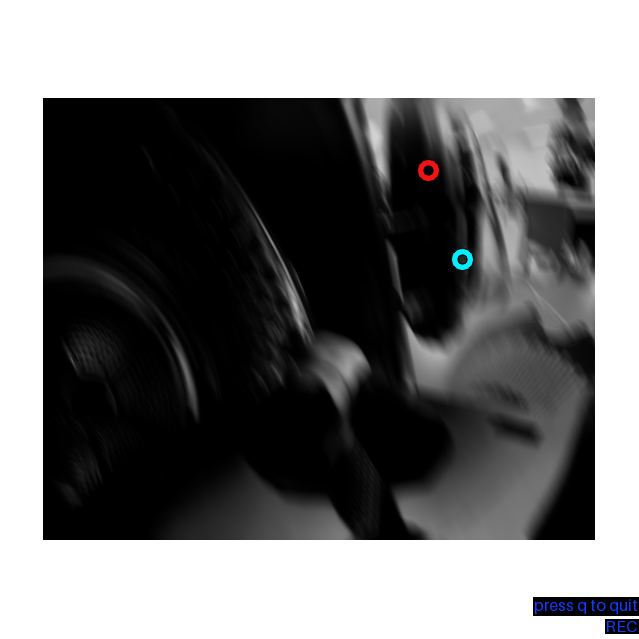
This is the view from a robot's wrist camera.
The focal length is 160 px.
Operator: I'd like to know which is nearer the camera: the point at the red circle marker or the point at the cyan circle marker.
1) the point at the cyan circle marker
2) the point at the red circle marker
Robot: 2
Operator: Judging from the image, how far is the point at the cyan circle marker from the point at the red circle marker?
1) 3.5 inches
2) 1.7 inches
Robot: 1
